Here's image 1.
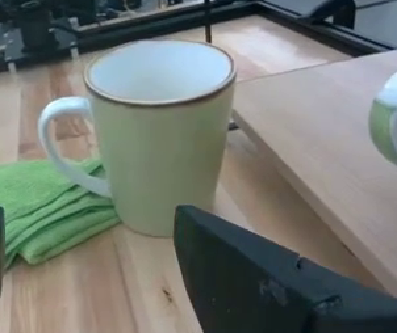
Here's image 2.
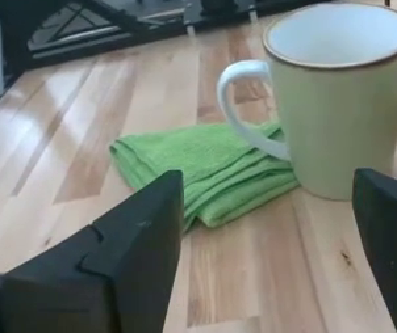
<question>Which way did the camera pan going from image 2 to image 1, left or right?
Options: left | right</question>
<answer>right</answer>
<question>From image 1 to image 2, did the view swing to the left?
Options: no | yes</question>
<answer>yes</answer>
